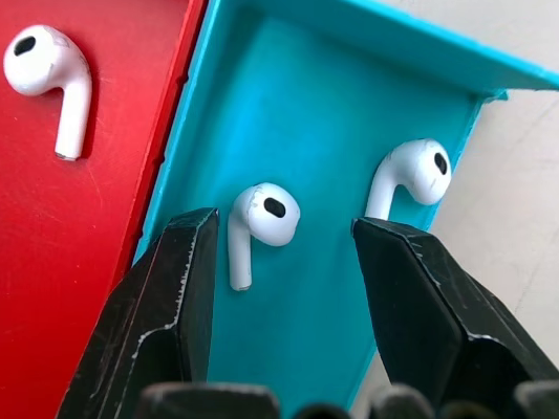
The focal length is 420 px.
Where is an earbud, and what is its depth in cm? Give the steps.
Pixel: (264, 214)
Endpoints: (229, 258), (288, 191)
Size in the image = sqrt((288 - 229)^2 + (258 - 191)^2) = 89 px
Real size ≈ 2.4 cm
Depth = focal length * real size / size in the image = 420 * 2.4 / 89 = 11.3 cm
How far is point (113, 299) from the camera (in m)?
0.067
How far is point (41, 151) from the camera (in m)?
0.109
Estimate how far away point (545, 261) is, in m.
0.123
